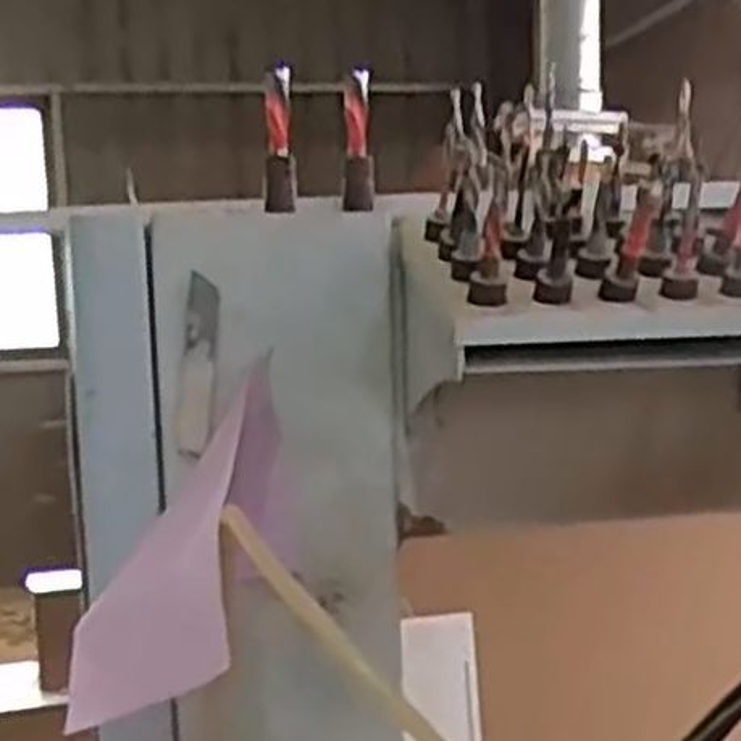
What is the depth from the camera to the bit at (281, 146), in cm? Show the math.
Edges: (279, 61), (281, 213)
True size parallel to the image plane: about 9.6 cm
Apparent size = sqrt((281 - 279)^2 + (213 - 61)^2) = 152 px
Focal length: about 1180 px
Depth = focal length * true size / apparent size = 1180 * 9.6 / 152 = 74.5 cm
